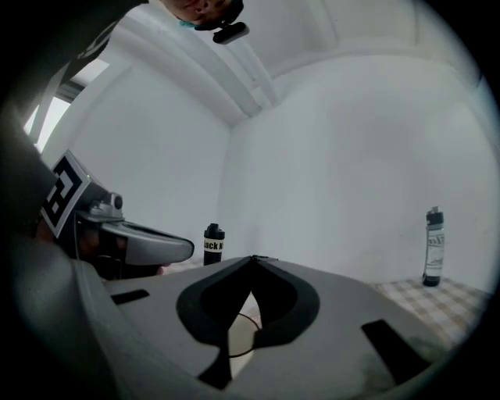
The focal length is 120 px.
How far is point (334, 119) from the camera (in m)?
0.491
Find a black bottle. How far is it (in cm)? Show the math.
Pixel: (214, 244)
Edge pixels: (203, 244), (223, 244)
Size in the image = 223 - 203 = 20 px
Physical size: about 7.8 cm
Depth = focal length * physical size / size in the image = 120 * 7.8 / 20 = 46.8 cm
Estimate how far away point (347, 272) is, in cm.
33.2
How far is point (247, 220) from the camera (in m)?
0.664
